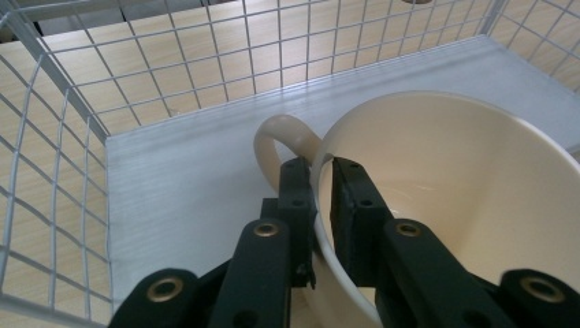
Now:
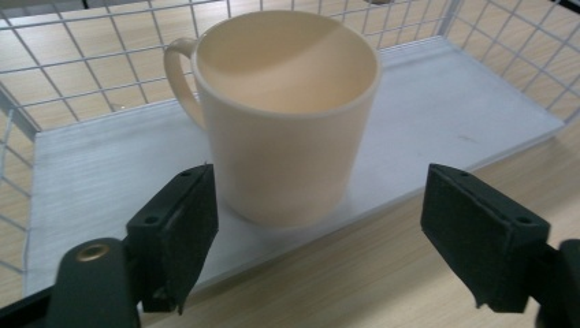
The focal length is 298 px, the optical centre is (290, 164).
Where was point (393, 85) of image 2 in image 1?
[436, 87]
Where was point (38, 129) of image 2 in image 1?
[108, 133]
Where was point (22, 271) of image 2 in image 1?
[106, 260]
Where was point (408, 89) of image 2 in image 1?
[451, 91]
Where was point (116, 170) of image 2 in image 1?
[179, 171]
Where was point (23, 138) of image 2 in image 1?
[97, 141]
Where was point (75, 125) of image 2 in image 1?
[139, 129]
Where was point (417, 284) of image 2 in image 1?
hidden
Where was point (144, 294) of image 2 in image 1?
on the gripper
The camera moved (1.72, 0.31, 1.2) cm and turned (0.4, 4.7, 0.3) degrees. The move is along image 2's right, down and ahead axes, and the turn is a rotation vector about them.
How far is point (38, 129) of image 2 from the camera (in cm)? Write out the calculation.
In image 1: (108, 133)
Lens distortion: small
Corrected for the turn = (108, 133) rotated by (-0.4, -4.7, -0.3) degrees = (73, 134)
Disparity in x = 73 − 38 = 35 px
Pixels from centre = 73 − 290 = -217 px
Depth = (focal length × move right − pixels from centre × move ahead) / disparity = (298 × 1.72 − (-217) × 1.2) / 35 = (512.56 − (-260.4)) / 35 = 772.96 / 35 = 22.1 cm
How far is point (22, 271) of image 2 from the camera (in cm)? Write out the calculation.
In image 1: (106, 260)
Lens distortion: small
Corrected for the turn = (106, 260) rotated by (-0.4, -4.7, -0.3) degrees = (70, 269)
Disparity in x = 70 − 22 = 48 px
Pixels from centre = 70 − 290 = -220 px
Depth = (focal length × move right − pixels from centre × move ahead) / disparity = (298 × 1.72 − (-220) × 1.2) / 48 = (512.56 − (-264)) / 48 = 776.56 / 48 = 16.2 cm
